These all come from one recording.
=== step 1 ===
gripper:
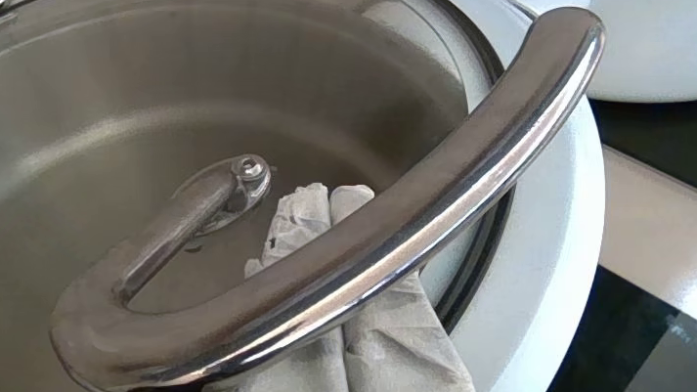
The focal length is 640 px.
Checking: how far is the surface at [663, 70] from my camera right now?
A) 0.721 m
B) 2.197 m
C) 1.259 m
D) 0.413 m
D) 0.413 m
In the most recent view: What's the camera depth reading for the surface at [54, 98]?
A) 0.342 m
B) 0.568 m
A) 0.342 m
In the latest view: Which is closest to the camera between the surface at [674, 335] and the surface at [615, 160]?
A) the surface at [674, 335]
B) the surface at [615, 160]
A) the surface at [674, 335]
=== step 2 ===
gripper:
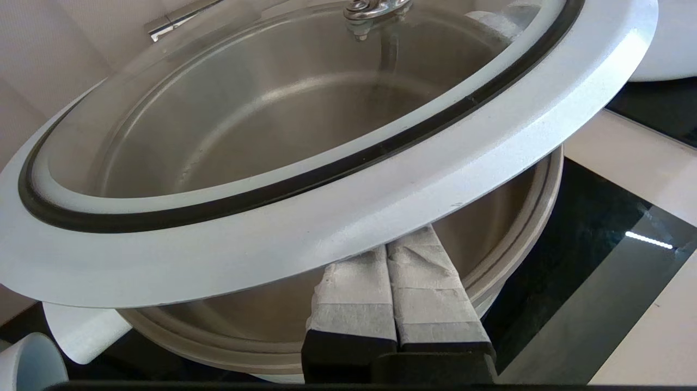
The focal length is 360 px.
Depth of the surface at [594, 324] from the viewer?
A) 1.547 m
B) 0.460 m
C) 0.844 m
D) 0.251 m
D) 0.251 m
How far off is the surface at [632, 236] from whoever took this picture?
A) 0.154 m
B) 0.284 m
B) 0.284 m
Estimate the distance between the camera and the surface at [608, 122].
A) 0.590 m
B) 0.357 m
B) 0.357 m
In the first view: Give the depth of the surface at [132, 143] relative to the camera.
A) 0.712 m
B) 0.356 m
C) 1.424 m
B) 0.356 m
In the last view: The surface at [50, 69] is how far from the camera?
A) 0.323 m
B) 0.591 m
A) 0.323 m
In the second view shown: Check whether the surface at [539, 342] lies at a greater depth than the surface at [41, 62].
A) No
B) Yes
A) No
